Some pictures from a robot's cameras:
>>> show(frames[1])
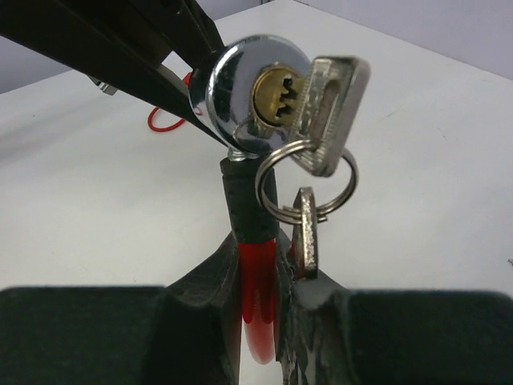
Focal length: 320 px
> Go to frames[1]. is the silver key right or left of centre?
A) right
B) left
A
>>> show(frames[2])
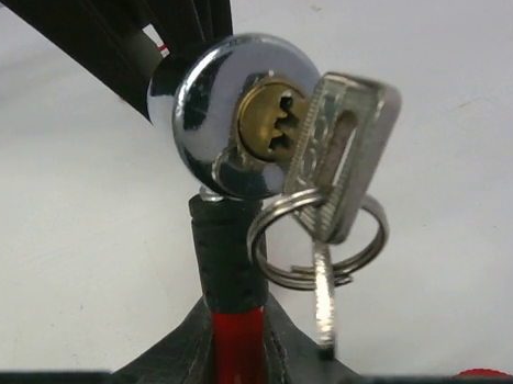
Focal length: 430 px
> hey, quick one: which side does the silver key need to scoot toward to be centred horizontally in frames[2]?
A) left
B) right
A
